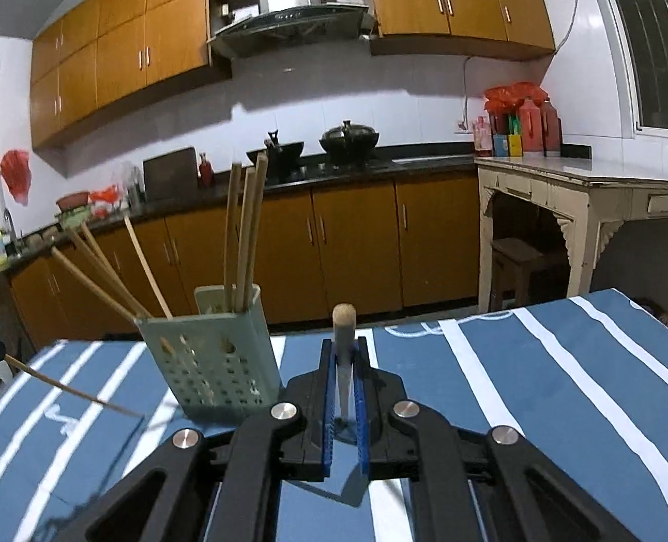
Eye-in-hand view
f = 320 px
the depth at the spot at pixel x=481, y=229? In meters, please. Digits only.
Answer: 1.37
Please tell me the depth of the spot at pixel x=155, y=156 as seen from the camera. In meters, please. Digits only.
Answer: 1.83
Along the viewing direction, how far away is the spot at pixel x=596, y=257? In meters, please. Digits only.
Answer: 0.64
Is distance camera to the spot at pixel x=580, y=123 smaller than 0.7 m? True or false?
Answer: false
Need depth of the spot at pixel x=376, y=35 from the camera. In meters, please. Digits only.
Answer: 1.38
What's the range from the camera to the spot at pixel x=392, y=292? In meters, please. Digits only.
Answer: 1.58
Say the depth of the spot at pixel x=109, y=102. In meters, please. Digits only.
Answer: 1.36
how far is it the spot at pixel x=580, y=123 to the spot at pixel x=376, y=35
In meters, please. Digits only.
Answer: 1.26
